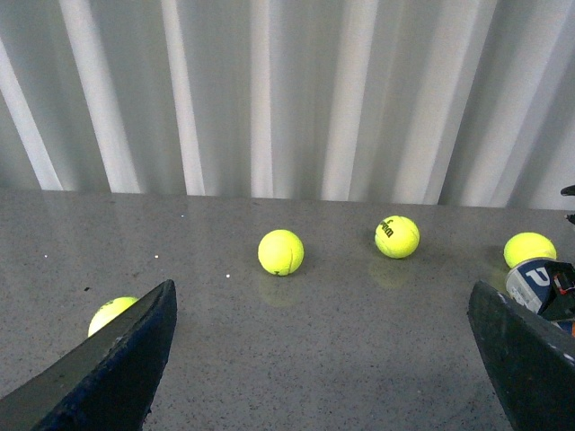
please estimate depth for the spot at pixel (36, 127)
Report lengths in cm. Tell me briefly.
It's about 65.5cm away.

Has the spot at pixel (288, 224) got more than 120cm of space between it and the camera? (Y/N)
N

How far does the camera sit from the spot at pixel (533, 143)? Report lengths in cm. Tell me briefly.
That's 68.3cm.

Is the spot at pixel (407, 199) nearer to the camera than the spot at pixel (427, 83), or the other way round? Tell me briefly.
The spot at pixel (427, 83), by the look of it.

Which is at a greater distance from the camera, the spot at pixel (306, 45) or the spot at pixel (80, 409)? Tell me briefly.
My answer is the spot at pixel (306, 45).

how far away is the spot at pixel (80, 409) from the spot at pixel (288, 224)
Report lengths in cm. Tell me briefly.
About 61.0cm apart.

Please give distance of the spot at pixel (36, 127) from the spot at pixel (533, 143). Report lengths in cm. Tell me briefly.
My estimate is 93.6cm.

